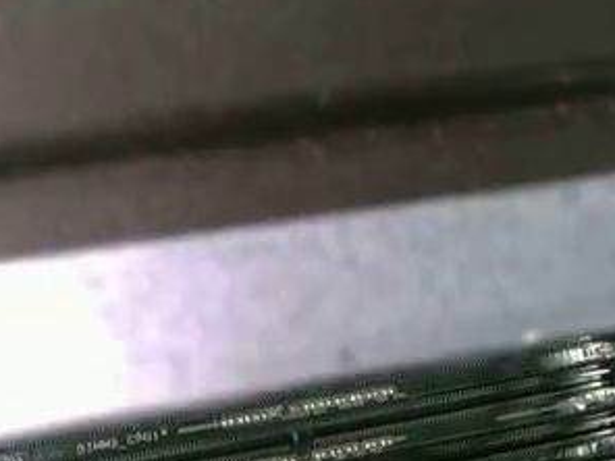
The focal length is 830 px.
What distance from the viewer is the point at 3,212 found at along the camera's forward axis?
33 mm

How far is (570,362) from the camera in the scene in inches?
7.04

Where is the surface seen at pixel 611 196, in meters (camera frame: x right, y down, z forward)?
(0.013, -0.001, 0.034)

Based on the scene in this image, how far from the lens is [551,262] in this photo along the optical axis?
0.03 meters

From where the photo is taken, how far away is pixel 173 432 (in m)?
0.18

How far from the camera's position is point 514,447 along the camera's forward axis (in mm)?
177

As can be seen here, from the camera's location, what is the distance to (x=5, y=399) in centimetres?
3.2

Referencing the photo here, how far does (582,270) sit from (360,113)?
0.01 m

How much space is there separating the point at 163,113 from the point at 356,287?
10 mm

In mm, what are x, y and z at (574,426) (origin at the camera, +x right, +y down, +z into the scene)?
(58, 43, 177)

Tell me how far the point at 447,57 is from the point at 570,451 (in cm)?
16.2

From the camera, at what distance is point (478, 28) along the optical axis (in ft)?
0.11

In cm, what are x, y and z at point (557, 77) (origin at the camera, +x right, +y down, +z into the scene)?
(1.1, -0.6, 3.4)

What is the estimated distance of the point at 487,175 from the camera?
3.4 centimetres

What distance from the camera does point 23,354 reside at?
0.03m
